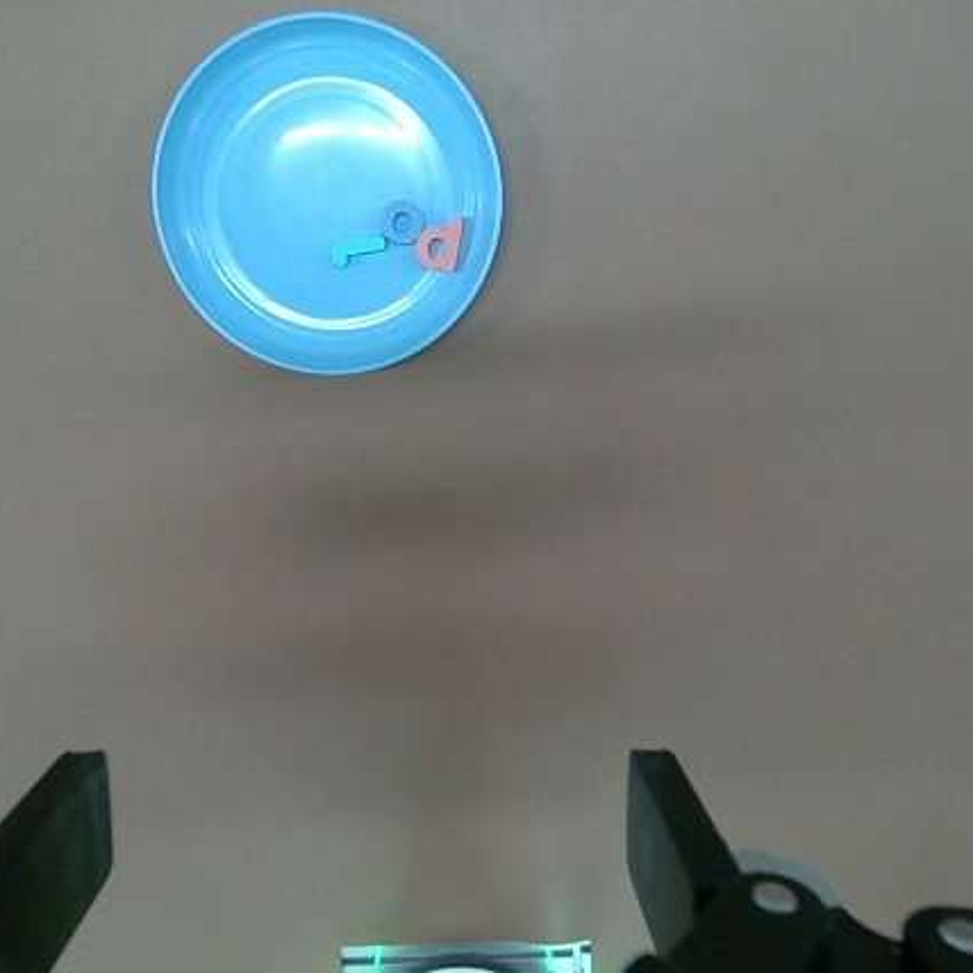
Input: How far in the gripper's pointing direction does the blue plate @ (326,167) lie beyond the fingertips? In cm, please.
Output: 36.3
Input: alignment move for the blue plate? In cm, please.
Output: left by 4.9, then up by 18.8
